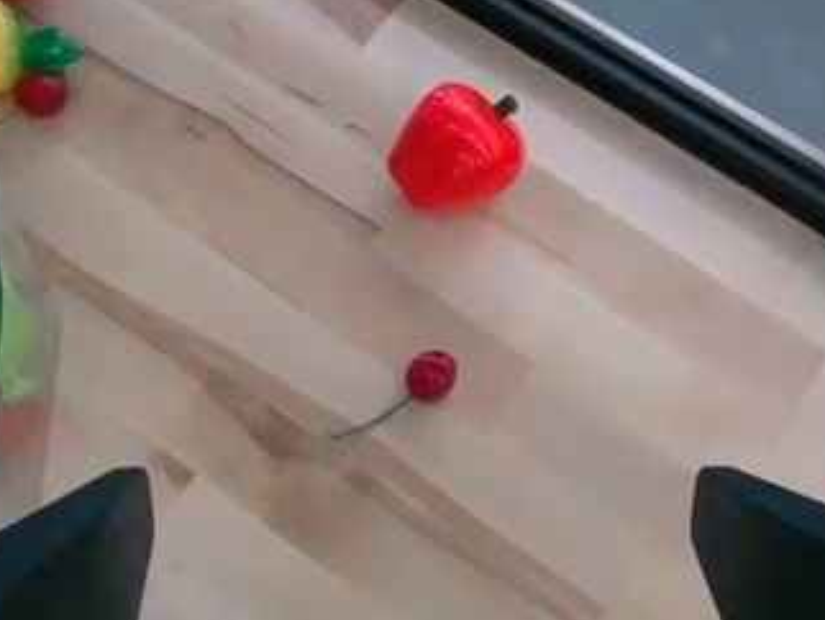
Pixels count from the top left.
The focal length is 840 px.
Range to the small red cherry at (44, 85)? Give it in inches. Roughly 16.1 in from the viewpoint.
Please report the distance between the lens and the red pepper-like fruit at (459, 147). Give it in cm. Looks like 36.7 cm.
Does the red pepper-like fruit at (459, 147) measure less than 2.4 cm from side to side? Nope
